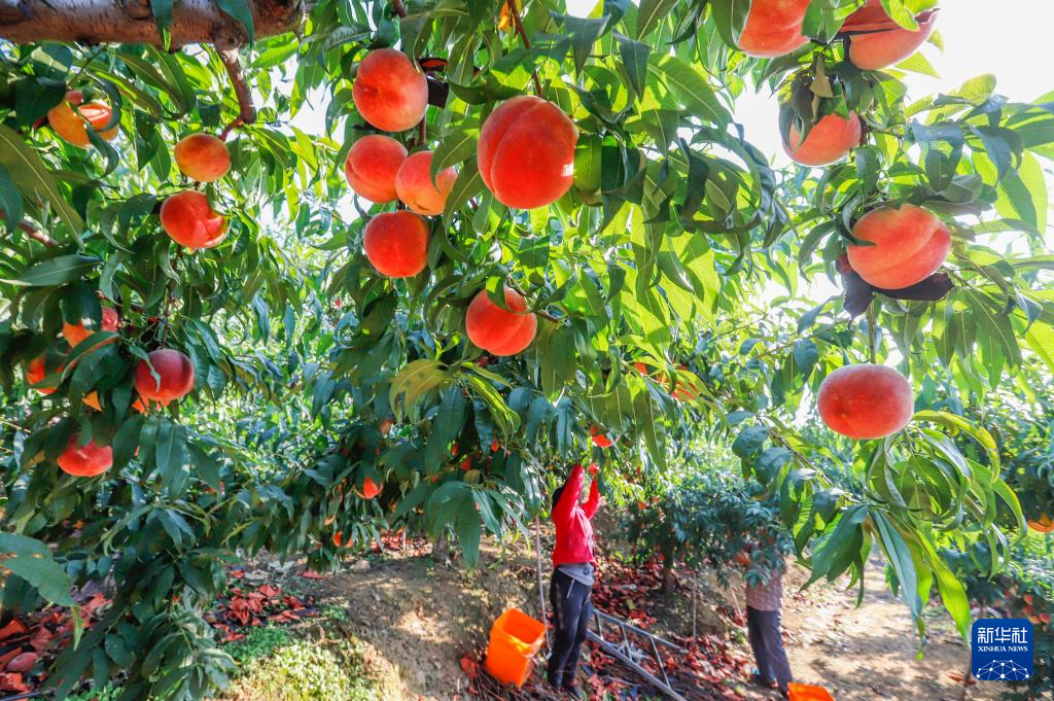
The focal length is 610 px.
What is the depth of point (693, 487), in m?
6.752
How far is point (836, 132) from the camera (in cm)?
168.7
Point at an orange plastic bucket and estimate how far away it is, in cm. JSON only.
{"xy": [514, 646], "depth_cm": 454.6}
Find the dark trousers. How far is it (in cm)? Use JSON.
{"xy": [568, 626], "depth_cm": 474.4}
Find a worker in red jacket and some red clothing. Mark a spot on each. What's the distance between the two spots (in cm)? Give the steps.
Worker in red jacket: at (571, 577), depth ≈ 482.2 cm
Red clothing: at (574, 522), depth ≈ 485.9 cm
Difference in the image plane ≈ 42.9 cm
Depth difference = 485.9 - 482.2 = 3.7 cm
Total distance = √(difference in the image plane² + depth difference²) = √(42.9² + 3.7²) = 43.1 cm
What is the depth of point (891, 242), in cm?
163.8
